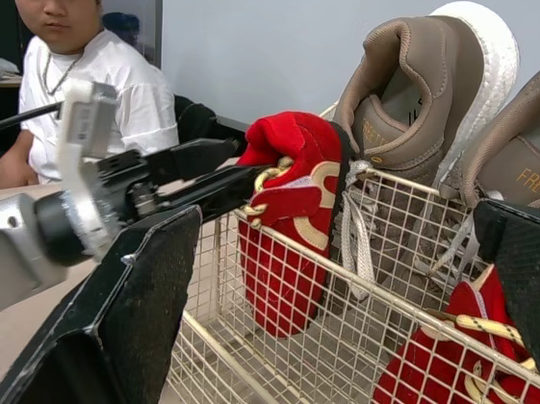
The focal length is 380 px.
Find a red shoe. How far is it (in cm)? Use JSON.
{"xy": [295, 199], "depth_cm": 23.8}
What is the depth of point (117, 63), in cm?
87.3
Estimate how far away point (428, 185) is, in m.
0.262
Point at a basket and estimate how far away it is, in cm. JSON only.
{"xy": [274, 375], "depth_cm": 30.0}
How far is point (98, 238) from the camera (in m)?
0.202
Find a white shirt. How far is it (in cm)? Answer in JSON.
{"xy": [144, 127], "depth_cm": 87.6}
